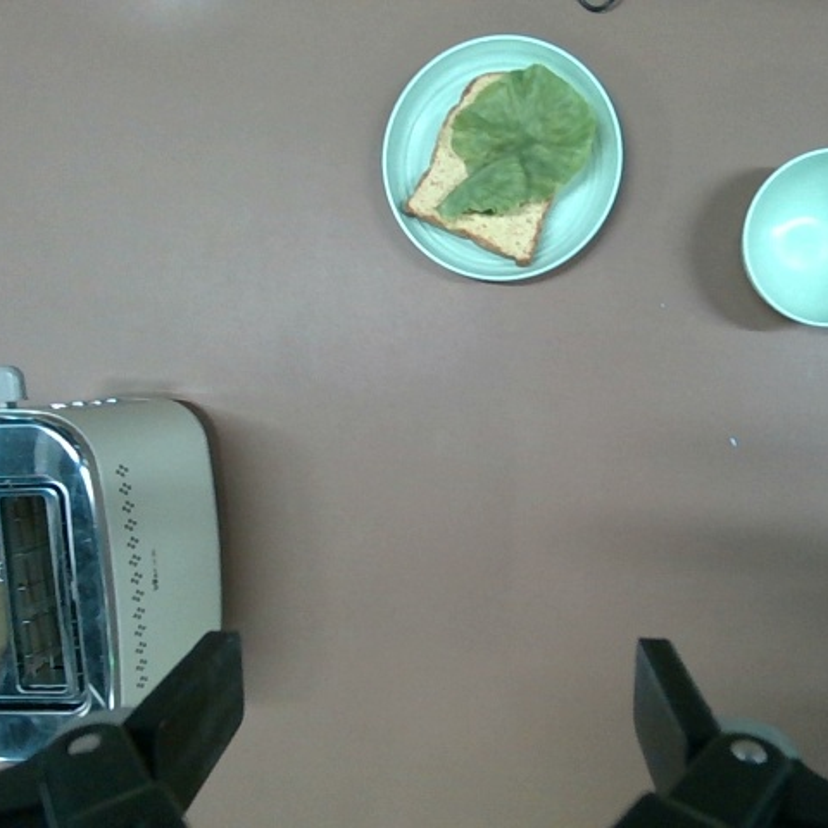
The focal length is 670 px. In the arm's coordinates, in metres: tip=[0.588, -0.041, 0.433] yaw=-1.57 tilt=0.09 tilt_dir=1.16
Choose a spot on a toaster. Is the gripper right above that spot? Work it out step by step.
Toaster: pixel (87, 495)
Where the gripper would land: (512, 466)
Error right in the picture ≈ -0.282 m
Error up in the picture ≈ 0.001 m
Picture right, in the arm's axes = (cos(yaw), sin(yaw)) = (cos(-1.57), sin(-1.57)) = (0.001, -1.000)
Picture up, in the arm's axes = (-sin(yaw), cos(yaw)) = (1.000, 0.001)
Move = error right × picture right + error up × picture up = -0.282 × (0.001, -1.000) + 0.001 × (1.000, 0.001) = (0.001, 0.282) m
Goal = tip + move = (0.588, -0.041) + (0.001, 0.282) = (0.589, 0.241) m
Length of the move = √(0.001² + 0.282²) = 0.282 m
Lined up (within 0.02 m)? 0.282 ≥ 0.02, so no
